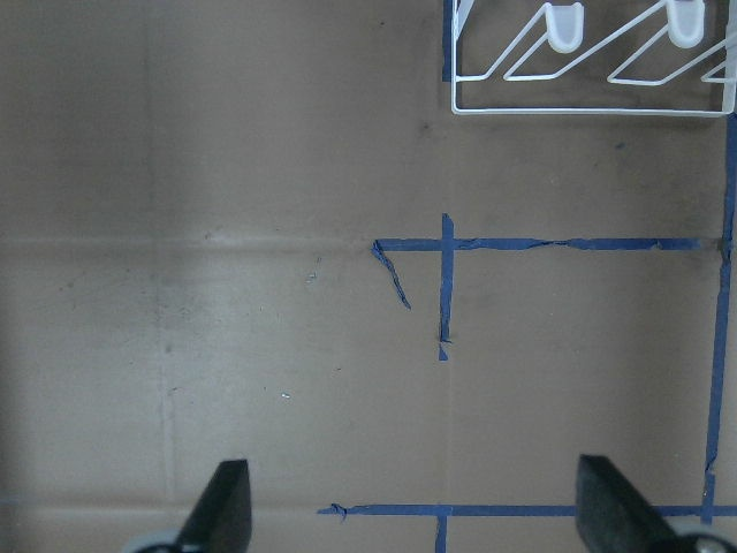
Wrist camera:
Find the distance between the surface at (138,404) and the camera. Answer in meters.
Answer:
Approximately 0.481 m
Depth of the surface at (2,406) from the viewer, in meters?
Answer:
Approximately 0.483 m
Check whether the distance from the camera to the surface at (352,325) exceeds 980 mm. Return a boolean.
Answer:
False
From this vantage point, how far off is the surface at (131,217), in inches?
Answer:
Approximately 18.2 in
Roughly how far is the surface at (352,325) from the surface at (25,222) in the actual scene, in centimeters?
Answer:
Approximately 29.9 cm
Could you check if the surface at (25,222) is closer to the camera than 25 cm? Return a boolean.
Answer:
False
